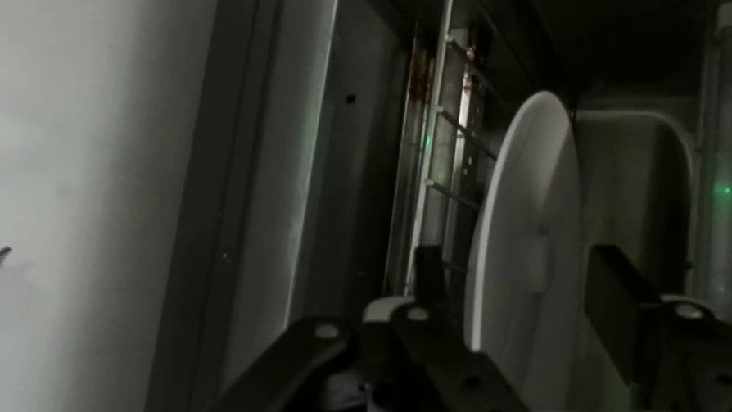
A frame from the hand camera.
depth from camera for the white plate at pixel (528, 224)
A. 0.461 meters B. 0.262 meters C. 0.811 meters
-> B
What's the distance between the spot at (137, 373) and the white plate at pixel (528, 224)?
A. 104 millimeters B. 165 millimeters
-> B
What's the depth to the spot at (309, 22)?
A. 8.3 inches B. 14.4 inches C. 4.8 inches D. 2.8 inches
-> A
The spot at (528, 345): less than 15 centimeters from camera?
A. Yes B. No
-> B
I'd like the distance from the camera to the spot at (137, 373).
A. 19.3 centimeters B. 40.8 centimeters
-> A
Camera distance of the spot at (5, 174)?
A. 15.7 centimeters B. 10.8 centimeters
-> A
